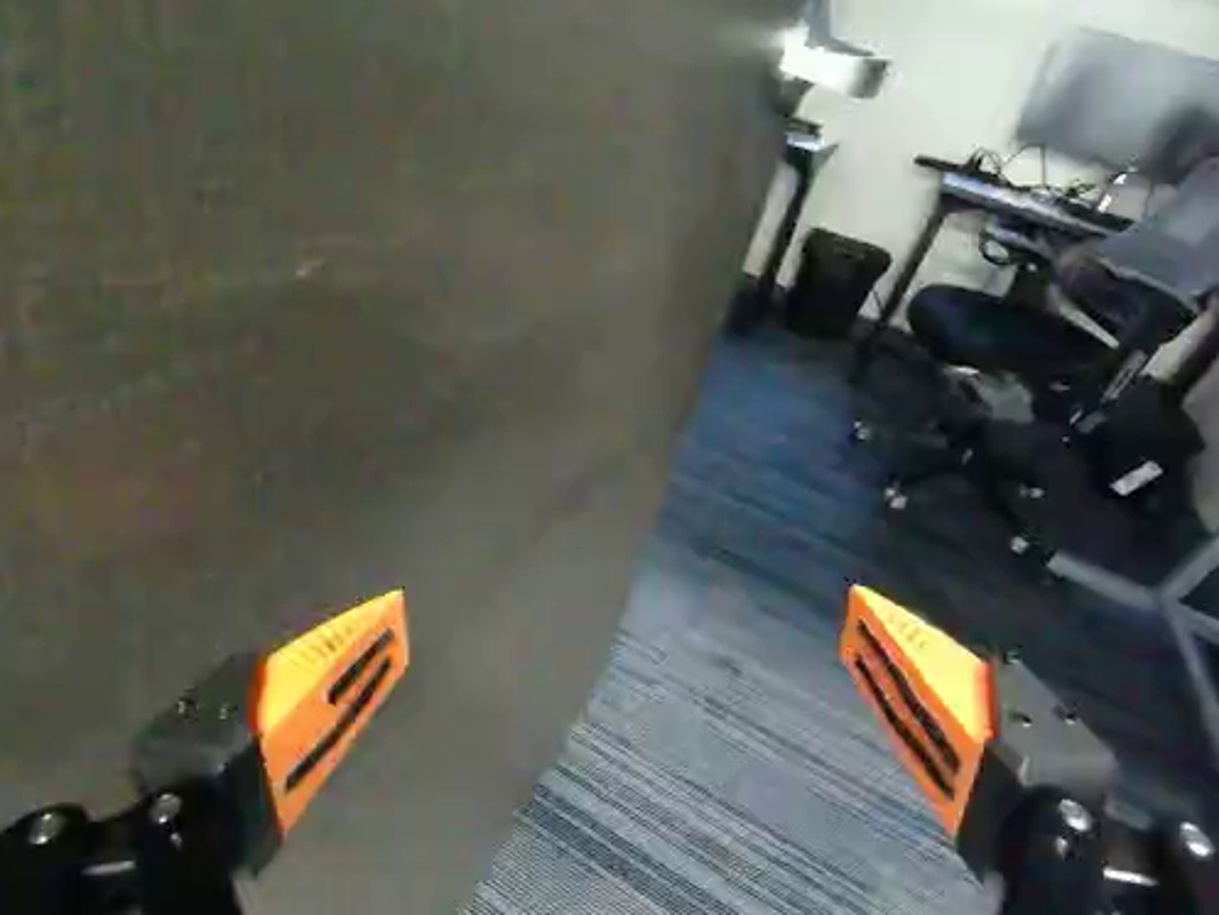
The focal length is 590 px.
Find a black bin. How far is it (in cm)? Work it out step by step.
Position in the image: (840, 271)
Opposite edges: (798, 277), (865, 299)
Apparent size = √((865 − 798)² + (299 − 277)²) = 71 px
Actual size ≈ 31.2 cm
Distance from the camera = focal length × actual size / apparent size = 590 × 31.2 / 71 = 259.3 cm
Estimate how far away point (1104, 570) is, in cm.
170.7
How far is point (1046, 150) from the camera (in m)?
2.113
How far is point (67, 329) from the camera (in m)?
0.108
